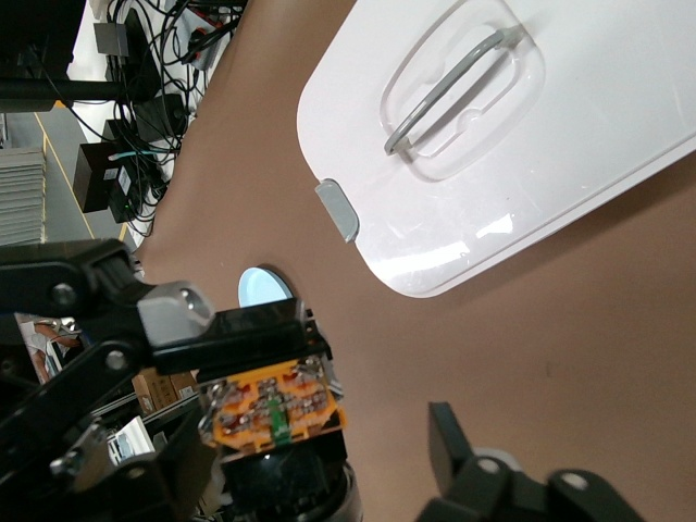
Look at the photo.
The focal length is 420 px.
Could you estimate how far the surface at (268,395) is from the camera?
~16.9 cm.
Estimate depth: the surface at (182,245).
~102.5 cm.
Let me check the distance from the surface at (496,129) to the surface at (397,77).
~9.3 cm.
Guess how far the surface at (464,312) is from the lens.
~52.3 cm.
